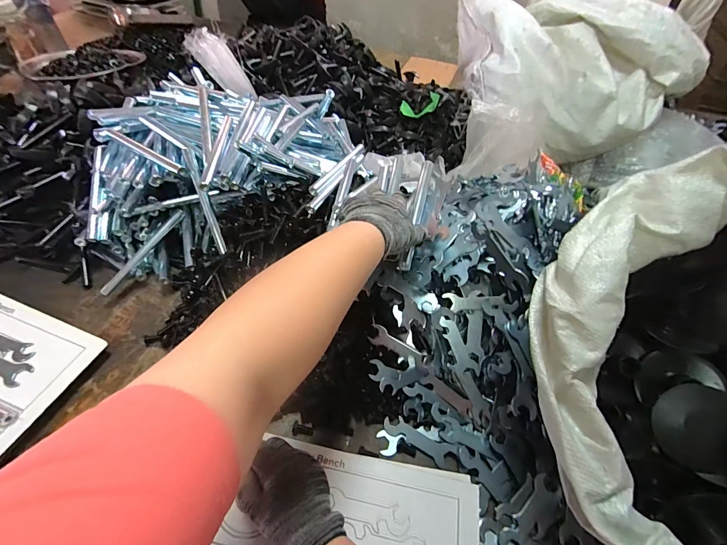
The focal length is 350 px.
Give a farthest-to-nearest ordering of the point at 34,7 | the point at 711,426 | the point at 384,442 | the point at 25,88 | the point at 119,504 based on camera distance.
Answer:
the point at 34,7 → the point at 25,88 → the point at 384,442 → the point at 711,426 → the point at 119,504

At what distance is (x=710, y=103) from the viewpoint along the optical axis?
5.219 ft

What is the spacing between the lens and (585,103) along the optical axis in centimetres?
66.0

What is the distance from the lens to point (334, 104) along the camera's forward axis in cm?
79.1

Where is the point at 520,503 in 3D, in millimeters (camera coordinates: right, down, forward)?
(179, 263, 397)

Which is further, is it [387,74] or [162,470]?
[387,74]

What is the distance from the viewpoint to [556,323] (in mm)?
313

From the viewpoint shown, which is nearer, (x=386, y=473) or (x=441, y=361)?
(x=386, y=473)

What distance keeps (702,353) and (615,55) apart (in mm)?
726

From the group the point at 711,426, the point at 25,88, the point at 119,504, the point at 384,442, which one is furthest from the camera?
the point at 25,88

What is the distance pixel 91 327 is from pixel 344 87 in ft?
2.243

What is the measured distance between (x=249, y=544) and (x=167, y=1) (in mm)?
1865

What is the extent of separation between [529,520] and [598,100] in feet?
2.330

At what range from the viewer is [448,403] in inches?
18.28

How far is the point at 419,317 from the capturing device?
1.504 ft

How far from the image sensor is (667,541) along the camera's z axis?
273mm

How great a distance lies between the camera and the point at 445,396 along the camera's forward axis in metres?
0.469

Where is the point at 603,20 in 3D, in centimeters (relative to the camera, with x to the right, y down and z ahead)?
(50.1, -52.6, 72.8)

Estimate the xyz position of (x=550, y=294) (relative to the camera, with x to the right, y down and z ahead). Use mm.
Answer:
(177, 21, 331)

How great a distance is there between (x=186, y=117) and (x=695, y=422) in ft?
2.560

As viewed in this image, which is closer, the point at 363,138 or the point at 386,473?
the point at 386,473

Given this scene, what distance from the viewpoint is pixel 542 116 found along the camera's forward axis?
0.526 meters

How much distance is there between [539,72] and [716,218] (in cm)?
49.0
